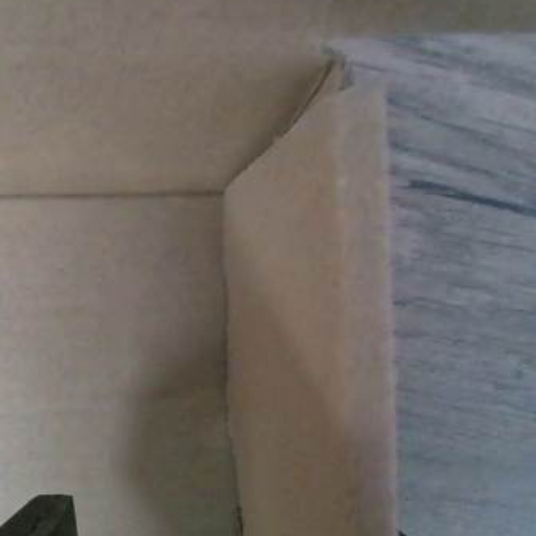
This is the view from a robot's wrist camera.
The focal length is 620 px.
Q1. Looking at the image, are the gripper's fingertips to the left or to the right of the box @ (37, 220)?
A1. right

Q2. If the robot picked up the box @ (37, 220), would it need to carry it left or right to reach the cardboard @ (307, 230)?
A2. right

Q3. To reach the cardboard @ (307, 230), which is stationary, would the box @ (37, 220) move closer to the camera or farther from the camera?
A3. closer

